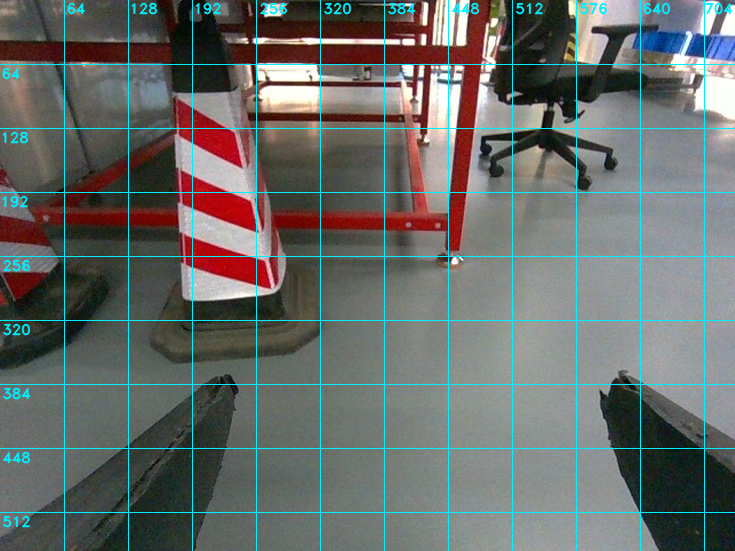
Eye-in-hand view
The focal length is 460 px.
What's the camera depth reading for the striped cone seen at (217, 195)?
0.9m

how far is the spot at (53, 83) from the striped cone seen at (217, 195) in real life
1.1m

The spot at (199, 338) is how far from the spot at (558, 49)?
1.7m

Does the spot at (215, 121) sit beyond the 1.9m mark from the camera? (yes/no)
no

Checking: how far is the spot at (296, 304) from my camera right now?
1.1m

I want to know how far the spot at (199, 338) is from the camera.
1.0m

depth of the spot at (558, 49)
1.7m

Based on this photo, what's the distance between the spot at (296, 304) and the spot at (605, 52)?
1.5m

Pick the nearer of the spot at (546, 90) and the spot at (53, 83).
the spot at (53, 83)

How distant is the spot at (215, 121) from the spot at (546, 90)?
1.5m

